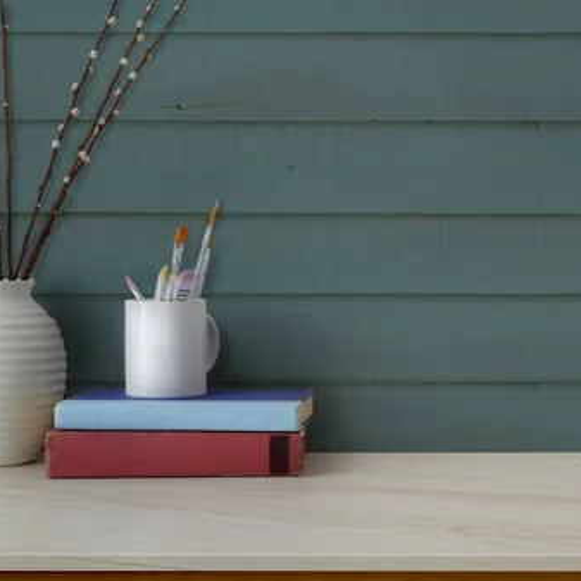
3D distance between the red book @ (173, 454) and the stack of book @ (180, 433): 0.02 m.
the red book @ (173, 454) camera range: 1.49 m.
measured distance the blue book @ (187, 412) to the white ceramic mug @ (168, 347): 0.09 m.
depth to the stack of book @ (180, 433): 1.49 m.
